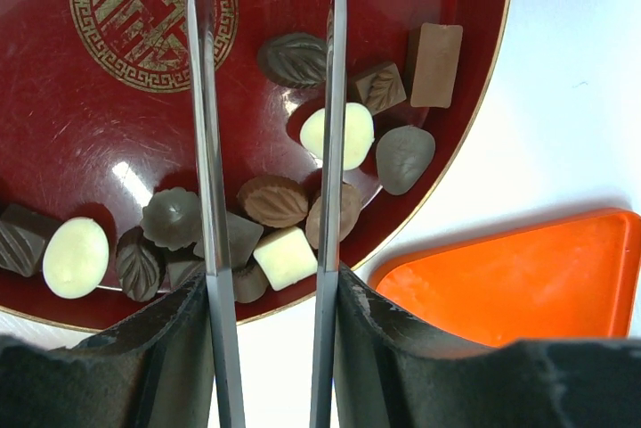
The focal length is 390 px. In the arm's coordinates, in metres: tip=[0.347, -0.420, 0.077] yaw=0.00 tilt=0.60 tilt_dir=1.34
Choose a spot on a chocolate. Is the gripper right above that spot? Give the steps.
Chocolate: at (434, 39)
Spot straight below the gripper: (260, 228)
Error right in the image ≈ 0.080 m
Error up in the image ≈ 0.086 m
Image right, in the arm's axes = (cos(yaw), sin(yaw)) = (cos(0.00), sin(0.00)) = (1.000, 0.000)
Image up, in the arm's axes = (-sin(yaw), cos(yaw)) = (0.000, 1.000)
Move = error right * image right + error up * image up = 0.080 * (1.000, 0.000) + 0.086 * (0.000, 1.000) = (0.080, 0.086) m
Target = tip + move = (0.347, -0.420) + (0.080, 0.086) = (0.427, -0.334) m
Distance to move = sqrt(0.080^2 + 0.086^2) = 0.117 m
Lined up (within 0.02 m)? 0.117 >= 0.02, so no
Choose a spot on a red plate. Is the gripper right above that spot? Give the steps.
Red plate: at (43, 97)
Spot straight below the gripper: (260, 228)
Error right in the image ≈ -0.095 m
Error up in the image ≈ 0.062 m
Image right, in the arm's axes = (cos(yaw), sin(yaw)) = (cos(0.00), sin(0.00)) = (1.000, 0.000)
Image up, in the arm's axes = (-sin(yaw), cos(yaw)) = (0.000, 1.000)
Move = error right * image right + error up * image up = -0.095 * (1.000, 0.000) + 0.062 * (0.000, 1.000) = (-0.095, 0.062) m
Target = tip + move = (0.347, -0.420) + (-0.095, 0.062) = (0.252, -0.358) m
Distance to move = sqrt((-0.095)^2 + 0.062^2) = 0.113 m
Lined up (within 0.02 m)? 0.113 >= 0.02, so no
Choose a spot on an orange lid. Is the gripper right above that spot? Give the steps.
Orange lid: at (535, 283)
Spot straight below the gripper: (260, 228)
Error right in the image ≈ 0.182 m
Error up in the image ≈ -0.057 m
Image right, in the arm's axes = (cos(yaw), sin(yaw)) = (cos(0.00), sin(0.00)) = (1.000, 0.000)
Image up, in the arm's axes = (-sin(yaw), cos(yaw)) = (0.000, 1.000)
Move = error right * image right + error up * image up = 0.182 * (1.000, 0.000) + (-0.057) * (0.000, 1.000) = (0.182, -0.057) m
Target = tip + move = (0.347, -0.420) + (0.182, -0.057) = (0.529, -0.477) m
Distance to move = sqrt(0.182^2 + (-0.057)^2) = 0.191 m
Lined up (within 0.02 m)? 0.191 >= 0.02, so no
